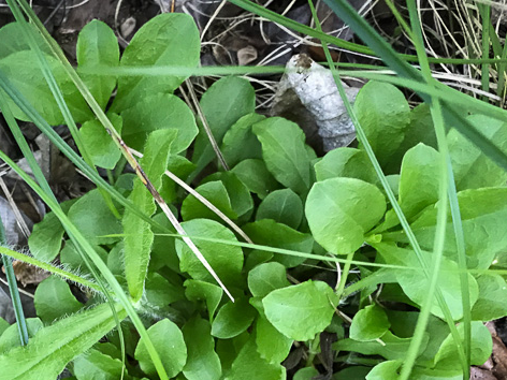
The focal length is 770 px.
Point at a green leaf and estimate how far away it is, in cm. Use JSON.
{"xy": [144, 206], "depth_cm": 22.8}
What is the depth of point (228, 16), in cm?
29.9
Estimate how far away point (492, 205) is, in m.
0.219
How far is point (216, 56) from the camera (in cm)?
30.2
